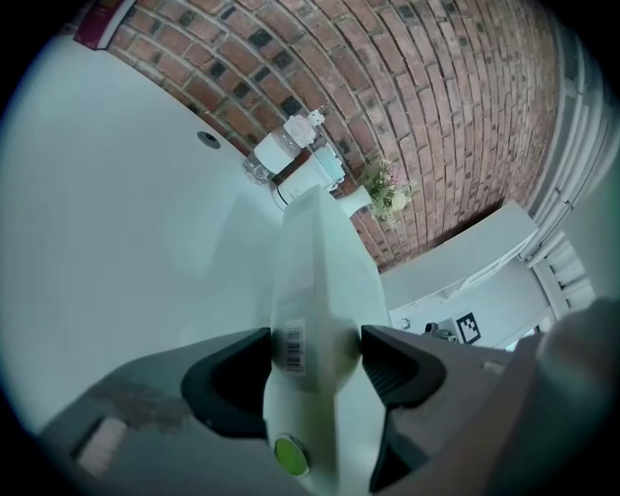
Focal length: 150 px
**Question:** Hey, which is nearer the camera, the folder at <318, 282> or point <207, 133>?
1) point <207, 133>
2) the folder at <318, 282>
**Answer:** 2) the folder at <318, 282>

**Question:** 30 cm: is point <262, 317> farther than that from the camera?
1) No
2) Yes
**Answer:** 1) No

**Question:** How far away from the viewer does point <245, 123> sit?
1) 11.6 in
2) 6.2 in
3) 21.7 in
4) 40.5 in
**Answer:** 1) 11.6 in

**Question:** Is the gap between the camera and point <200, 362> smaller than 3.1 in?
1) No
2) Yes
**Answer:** 2) Yes

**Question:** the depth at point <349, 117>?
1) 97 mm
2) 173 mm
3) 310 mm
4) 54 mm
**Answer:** 3) 310 mm

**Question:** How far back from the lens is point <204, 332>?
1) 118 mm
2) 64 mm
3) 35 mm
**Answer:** 1) 118 mm

